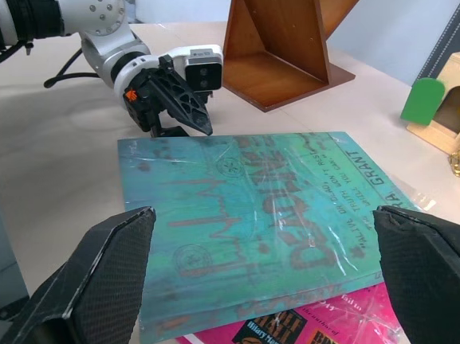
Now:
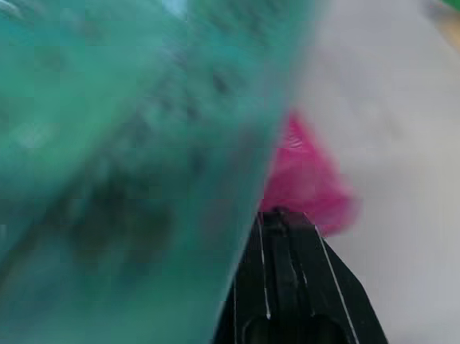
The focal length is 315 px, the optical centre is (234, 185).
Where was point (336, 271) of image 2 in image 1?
on the gripper
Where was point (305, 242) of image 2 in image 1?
on the gripper
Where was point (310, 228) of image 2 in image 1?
on the gripper
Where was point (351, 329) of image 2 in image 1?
on the gripper
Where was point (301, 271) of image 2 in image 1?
on the gripper
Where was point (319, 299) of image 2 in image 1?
on the gripper
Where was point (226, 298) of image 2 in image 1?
on the gripper
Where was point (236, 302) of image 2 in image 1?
on the gripper
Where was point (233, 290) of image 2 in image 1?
on the gripper
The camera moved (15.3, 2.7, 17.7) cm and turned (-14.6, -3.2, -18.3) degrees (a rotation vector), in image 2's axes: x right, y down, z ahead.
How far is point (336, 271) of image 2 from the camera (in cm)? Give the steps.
In image 1: it moves with the camera, so can't triangulate
Depth by eye ~ 6.6 cm
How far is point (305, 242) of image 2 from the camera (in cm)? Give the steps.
In image 1: it moves with the camera, so can't triangulate
Depth by eye ~ 6.9 cm
